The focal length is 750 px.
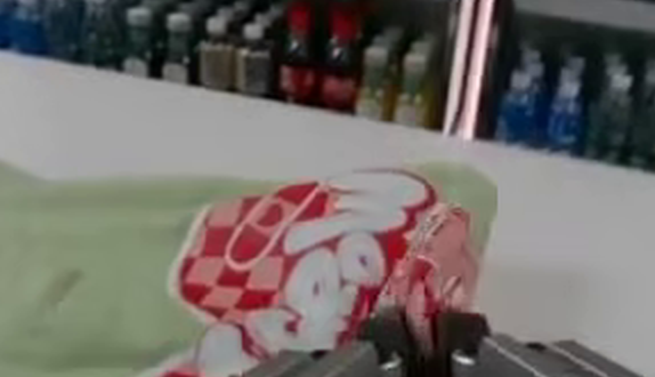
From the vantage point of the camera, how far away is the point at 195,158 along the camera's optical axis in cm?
42.4

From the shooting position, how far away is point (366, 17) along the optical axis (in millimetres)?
1392

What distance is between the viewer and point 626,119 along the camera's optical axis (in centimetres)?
121.6

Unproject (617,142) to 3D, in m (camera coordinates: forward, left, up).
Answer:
(1.239, -0.496, 0.079)

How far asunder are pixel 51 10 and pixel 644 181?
48.16 inches

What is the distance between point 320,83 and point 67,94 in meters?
0.879

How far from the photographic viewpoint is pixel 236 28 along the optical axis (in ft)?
4.540

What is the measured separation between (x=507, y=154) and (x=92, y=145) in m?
0.237

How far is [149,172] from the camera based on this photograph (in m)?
0.407

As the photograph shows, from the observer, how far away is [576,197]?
40.7cm

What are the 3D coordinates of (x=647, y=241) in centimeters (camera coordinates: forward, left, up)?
(37.4, -16.7, -2.7)

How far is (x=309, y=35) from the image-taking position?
1336 mm

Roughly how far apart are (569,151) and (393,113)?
0.317 meters

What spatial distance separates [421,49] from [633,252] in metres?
1.006

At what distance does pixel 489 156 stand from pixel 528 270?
0.115 metres

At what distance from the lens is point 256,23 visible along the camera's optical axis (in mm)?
1395

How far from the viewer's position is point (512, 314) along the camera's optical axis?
319 millimetres

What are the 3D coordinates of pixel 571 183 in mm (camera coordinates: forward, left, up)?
(423, -142, 3)
